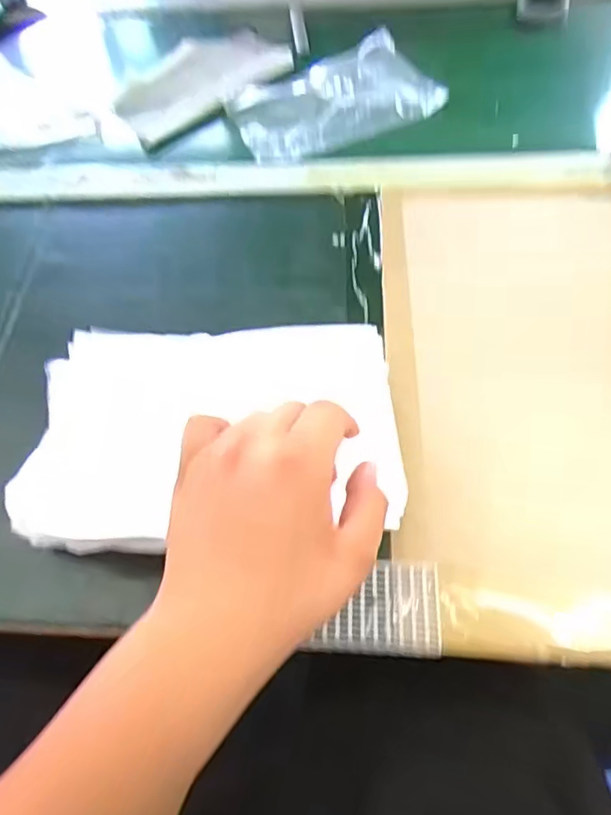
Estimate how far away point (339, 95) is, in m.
0.570
